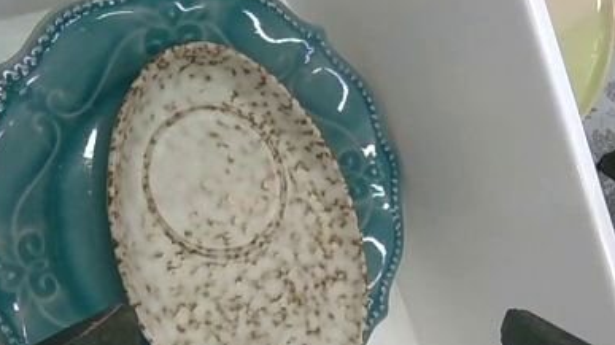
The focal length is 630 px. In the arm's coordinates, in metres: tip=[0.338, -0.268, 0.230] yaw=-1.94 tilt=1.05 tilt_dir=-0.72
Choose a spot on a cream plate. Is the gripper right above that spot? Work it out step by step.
Cream plate: pixel (235, 234)
Spot straight below the gripper: (165, 309)
Error right in the image ≈ 0.031 m
Error up in the image ≈ 0.033 m
Image right, in the arm's axes = (cos(yaw), sin(yaw)) = (cos(-1.94), sin(-1.94)) = (-0.361, -0.933)
Image up, in the arm's axes = (-sin(yaw), cos(yaw)) = (0.933, -0.361)
Move = error right × image right + error up × image up = 0.031 × (-0.361, -0.933) + 0.033 × (0.933, -0.361) = (0.020, -0.041) m
Target = tip + move = (0.338, -0.268) + (0.020, -0.041) = (0.358, -0.309) m
Length of the move = √(0.020² + (-0.041)²) = 0.046 m
Lined up (within 0.02 m)? 0.046 ≥ 0.02, so no
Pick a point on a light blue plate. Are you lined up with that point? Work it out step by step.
Light blue plate: pixel (27, 177)
Spot straight below the gripper: (165, 309)
Error right in the image ≈ -0.053 m
Error up in the image ≈ 0.051 m
Image right, in the arm's axes = (cos(yaw), sin(yaw)) = (cos(-1.94), sin(-1.94)) = (-0.361, -0.933)
Image up, in the arm's axes = (-sin(yaw), cos(yaw)) = (0.933, -0.361)
Move = error right × image right + error up × image up = -0.053 × (-0.361, -0.933) + 0.051 × (0.933, -0.361) = (0.067, 0.031) m
Target = tip + move = (0.338, -0.268) + (0.067, 0.031) = (0.405, -0.237) m
Length of the move = √(0.067² + 0.031²) = 0.074 m
Lined up (within 0.02 m)? 0.074 ≥ 0.02, so no
